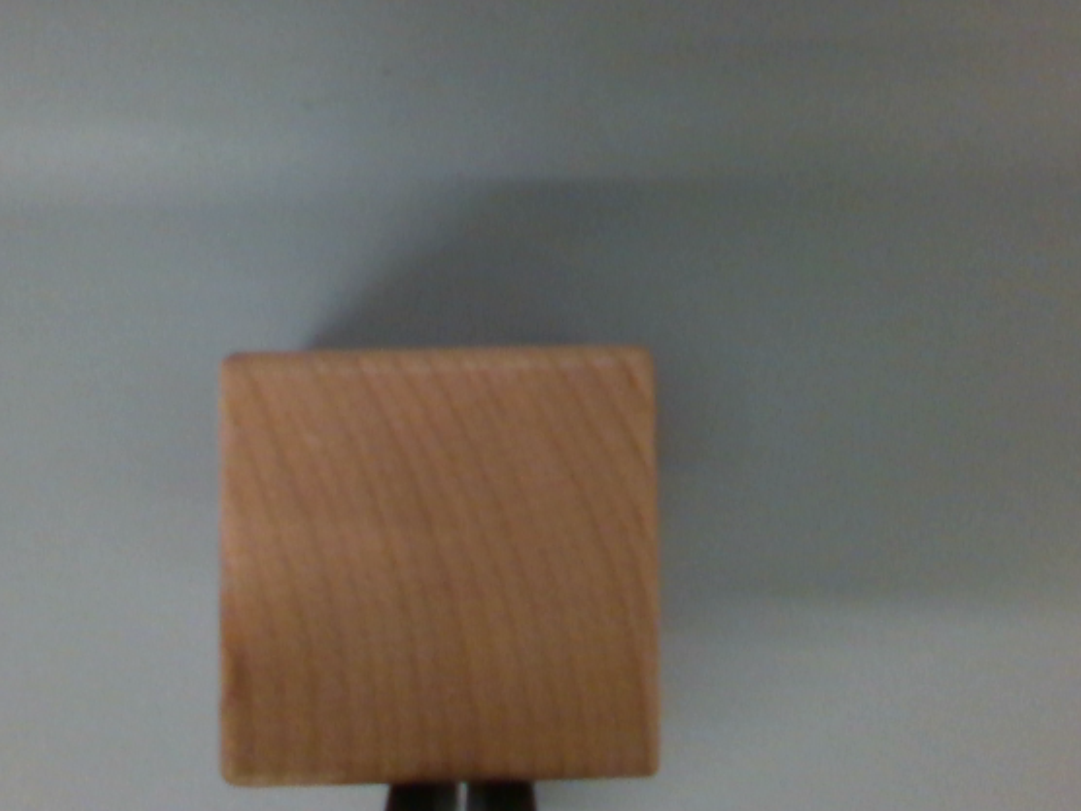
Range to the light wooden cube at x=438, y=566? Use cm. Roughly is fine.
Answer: 12cm
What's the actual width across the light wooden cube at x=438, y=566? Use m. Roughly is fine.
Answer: 0.04m
